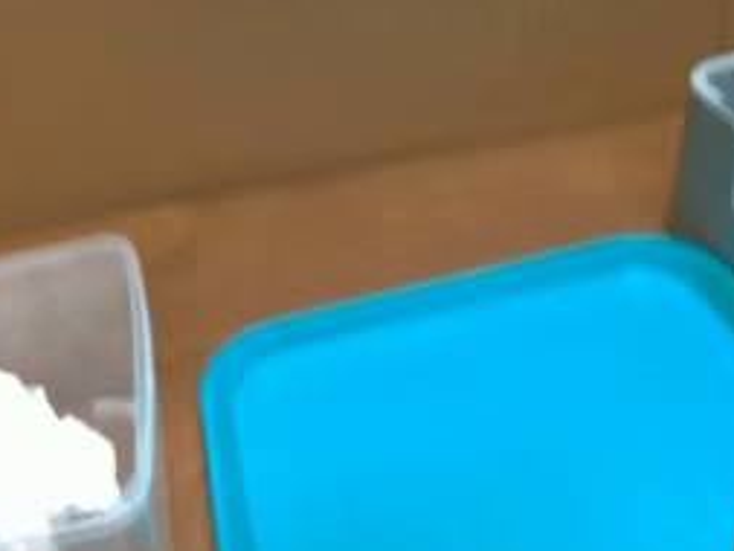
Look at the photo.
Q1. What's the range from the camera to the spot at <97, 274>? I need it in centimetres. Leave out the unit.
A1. 49.2

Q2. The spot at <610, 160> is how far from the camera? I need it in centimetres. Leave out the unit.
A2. 67.5

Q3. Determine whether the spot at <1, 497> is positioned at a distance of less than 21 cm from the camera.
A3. no

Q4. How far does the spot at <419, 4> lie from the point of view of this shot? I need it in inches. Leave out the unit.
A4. 25.1

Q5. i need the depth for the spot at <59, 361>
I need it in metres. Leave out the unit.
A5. 0.522

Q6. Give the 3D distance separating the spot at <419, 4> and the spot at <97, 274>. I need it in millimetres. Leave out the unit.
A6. 295

